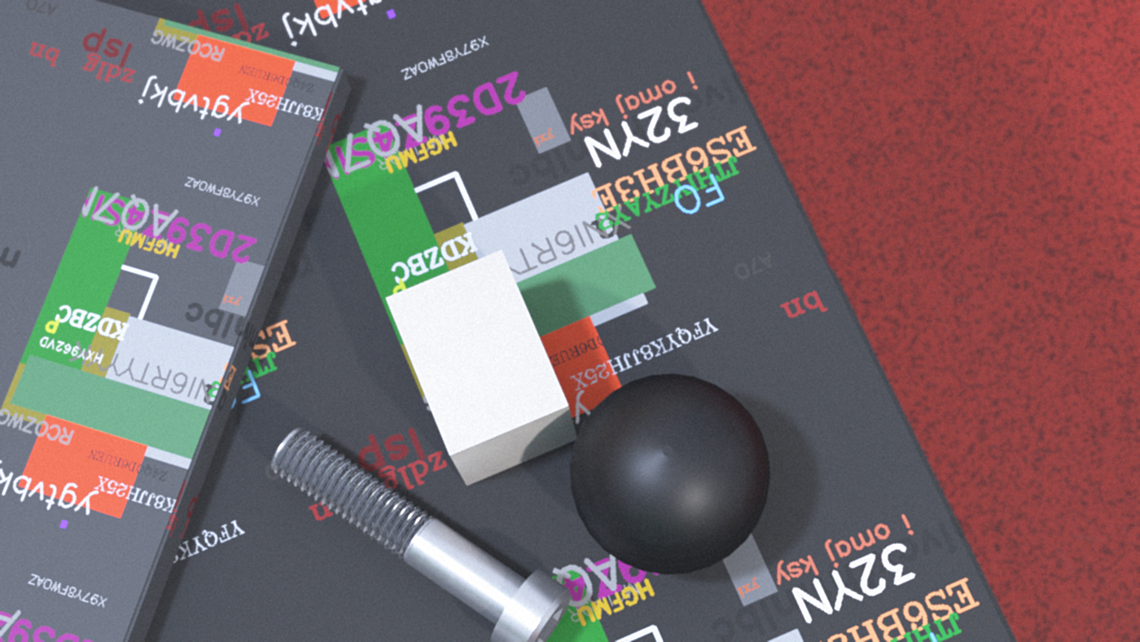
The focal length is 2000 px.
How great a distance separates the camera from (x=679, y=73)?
63.2 cm

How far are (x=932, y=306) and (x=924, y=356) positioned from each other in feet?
0.12

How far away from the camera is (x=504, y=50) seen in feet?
2.09

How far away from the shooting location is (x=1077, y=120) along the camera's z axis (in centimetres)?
136.1

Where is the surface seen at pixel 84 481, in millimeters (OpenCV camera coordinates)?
(-144, 48, 590)

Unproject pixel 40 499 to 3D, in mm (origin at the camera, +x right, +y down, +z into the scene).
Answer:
(-156, 53, 590)

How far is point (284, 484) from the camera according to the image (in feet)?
1.98

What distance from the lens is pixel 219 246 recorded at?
60.9cm

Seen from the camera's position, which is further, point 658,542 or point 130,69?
point 130,69

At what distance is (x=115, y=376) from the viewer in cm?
59.9

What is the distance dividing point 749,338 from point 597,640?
0.10 metres

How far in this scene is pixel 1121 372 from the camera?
51.52 inches

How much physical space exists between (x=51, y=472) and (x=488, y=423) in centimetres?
13.5

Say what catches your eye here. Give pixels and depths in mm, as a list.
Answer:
- ball (669, 473): 538 mm

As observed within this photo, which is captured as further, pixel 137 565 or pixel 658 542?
pixel 137 565

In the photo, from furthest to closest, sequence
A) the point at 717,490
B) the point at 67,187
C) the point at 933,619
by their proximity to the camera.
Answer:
the point at 67,187, the point at 933,619, the point at 717,490

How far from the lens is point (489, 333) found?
22.40 inches

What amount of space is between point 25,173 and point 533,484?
0.19 metres
